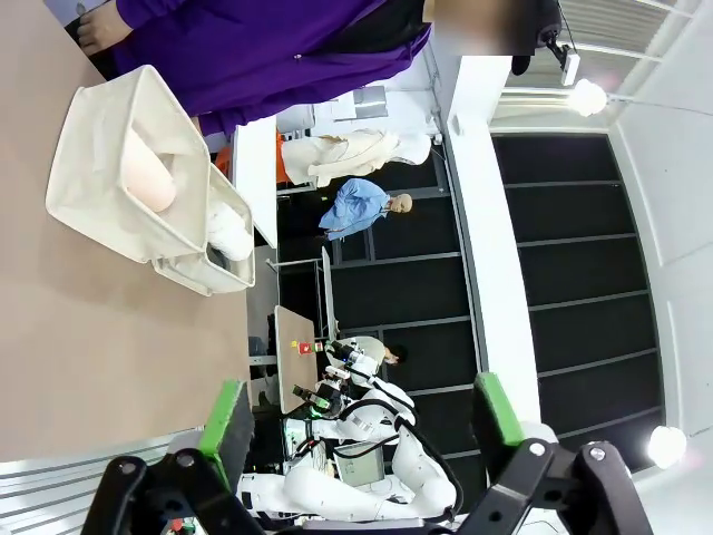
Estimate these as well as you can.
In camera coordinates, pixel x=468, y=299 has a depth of 4.44 m.
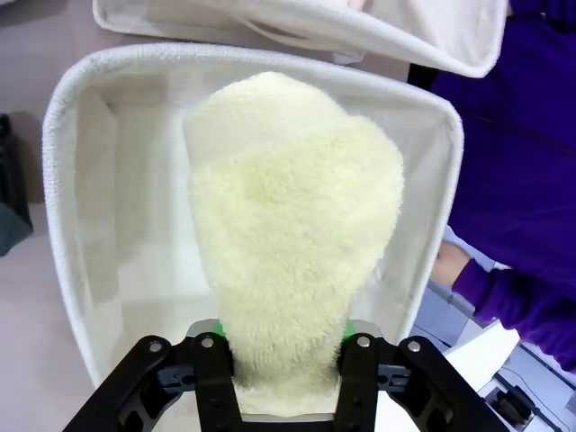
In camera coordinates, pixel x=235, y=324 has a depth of 0.10 m.
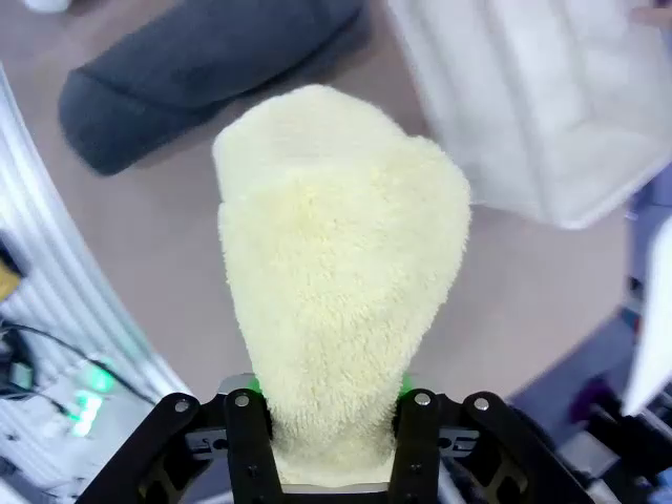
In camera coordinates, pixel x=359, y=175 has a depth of 0.09 m.
